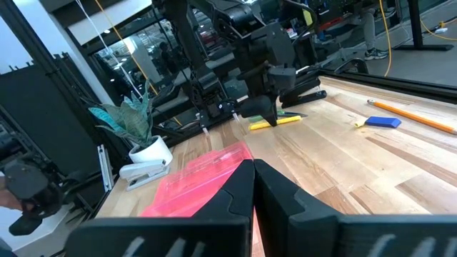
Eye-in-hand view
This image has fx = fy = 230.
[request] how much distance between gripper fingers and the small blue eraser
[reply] 365 mm.
